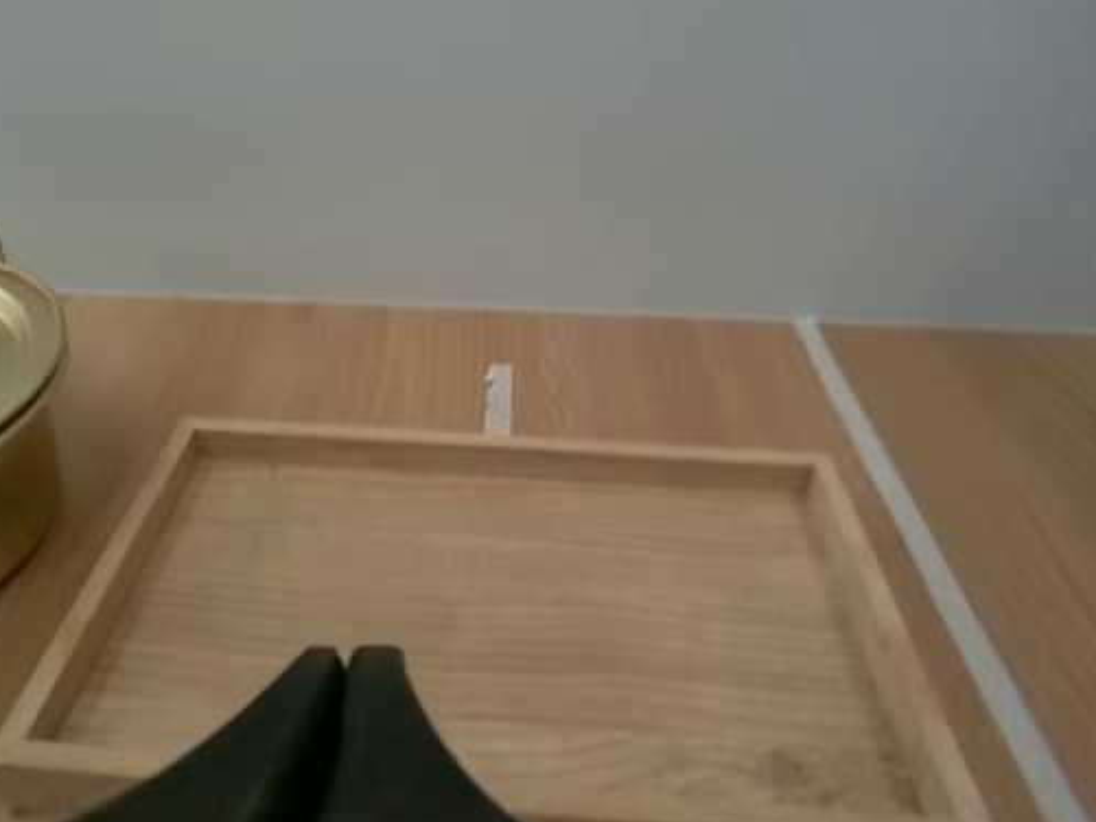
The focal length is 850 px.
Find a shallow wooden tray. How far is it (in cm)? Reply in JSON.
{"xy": [495, 449], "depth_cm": 33.6}
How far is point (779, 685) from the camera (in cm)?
26.2
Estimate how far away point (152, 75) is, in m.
0.41
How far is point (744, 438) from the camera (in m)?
0.38
